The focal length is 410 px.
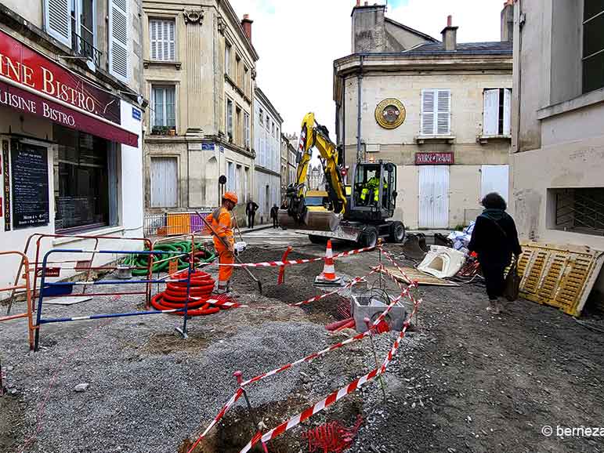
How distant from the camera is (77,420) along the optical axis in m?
2.75

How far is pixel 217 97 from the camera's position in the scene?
17550 mm

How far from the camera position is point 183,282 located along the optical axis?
5496 mm

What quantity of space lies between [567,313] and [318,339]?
380cm

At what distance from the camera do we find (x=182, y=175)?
17218mm

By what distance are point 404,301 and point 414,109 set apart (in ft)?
49.0

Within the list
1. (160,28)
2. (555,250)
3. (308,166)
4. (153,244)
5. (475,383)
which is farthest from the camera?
(160,28)

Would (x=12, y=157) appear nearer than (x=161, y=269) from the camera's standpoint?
Yes

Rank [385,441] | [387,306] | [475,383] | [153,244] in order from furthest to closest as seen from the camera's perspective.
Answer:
[153,244] > [387,306] > [475,383] > [385,441]

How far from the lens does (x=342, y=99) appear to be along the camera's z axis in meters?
21.1

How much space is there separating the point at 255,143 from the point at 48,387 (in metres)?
24.3

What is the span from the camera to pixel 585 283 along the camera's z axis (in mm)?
6085

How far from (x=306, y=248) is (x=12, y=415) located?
9.84 metres

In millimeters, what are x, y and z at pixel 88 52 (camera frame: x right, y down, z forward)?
(-4148, -3394, 7645)

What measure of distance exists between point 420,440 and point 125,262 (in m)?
6.96

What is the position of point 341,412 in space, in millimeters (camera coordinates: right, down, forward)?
(289, 1386, 3112)

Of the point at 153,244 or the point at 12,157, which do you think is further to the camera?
the point at 153,244

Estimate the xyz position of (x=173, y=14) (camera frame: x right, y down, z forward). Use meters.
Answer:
(-5.34, -8.78, 16.60)

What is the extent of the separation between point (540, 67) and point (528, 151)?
1.42 metres

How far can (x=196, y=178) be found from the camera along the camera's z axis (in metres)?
17.2

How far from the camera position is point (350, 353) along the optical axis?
4.18 m

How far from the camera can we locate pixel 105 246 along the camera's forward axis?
25.8ft

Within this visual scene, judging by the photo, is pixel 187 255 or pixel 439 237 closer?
pixel 187 255
